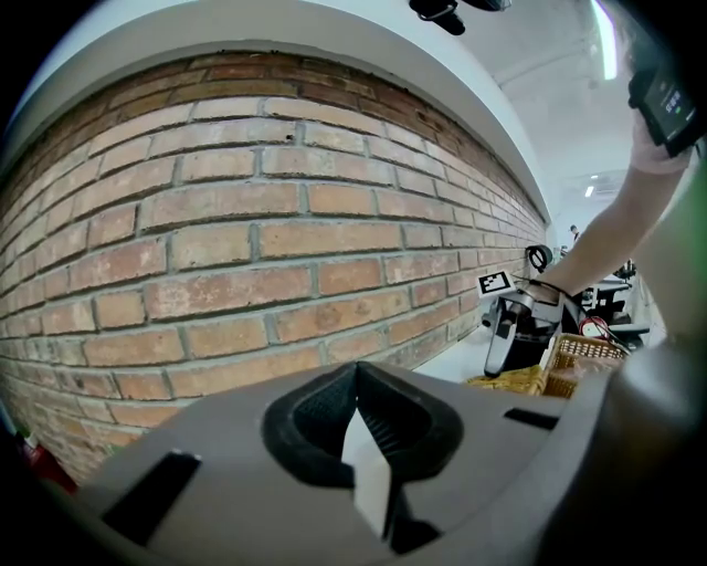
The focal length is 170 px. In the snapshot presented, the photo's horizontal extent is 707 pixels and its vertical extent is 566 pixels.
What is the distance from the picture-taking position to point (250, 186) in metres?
0.184

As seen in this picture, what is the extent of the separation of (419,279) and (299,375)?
0.292 m

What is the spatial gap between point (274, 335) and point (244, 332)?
4.0cm

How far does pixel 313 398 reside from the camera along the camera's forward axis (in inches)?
2.36

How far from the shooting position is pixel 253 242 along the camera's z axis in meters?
0.192

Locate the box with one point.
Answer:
[580,355]

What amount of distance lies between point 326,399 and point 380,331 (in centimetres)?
22.4

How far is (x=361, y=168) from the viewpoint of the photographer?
25.5 cm

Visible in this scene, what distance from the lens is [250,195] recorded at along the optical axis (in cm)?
18.6

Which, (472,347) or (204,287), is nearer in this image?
(204,287)

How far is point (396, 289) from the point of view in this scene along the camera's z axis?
0.959 feet

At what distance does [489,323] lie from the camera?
0.262 meters

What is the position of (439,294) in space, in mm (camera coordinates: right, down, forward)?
(190, 28, 348)

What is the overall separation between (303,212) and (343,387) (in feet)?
0.709

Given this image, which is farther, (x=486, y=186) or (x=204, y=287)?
(x=486, y=186)

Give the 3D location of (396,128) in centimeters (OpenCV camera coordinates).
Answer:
(9.3, -33.9, 28.6)

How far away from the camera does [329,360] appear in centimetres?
24.2
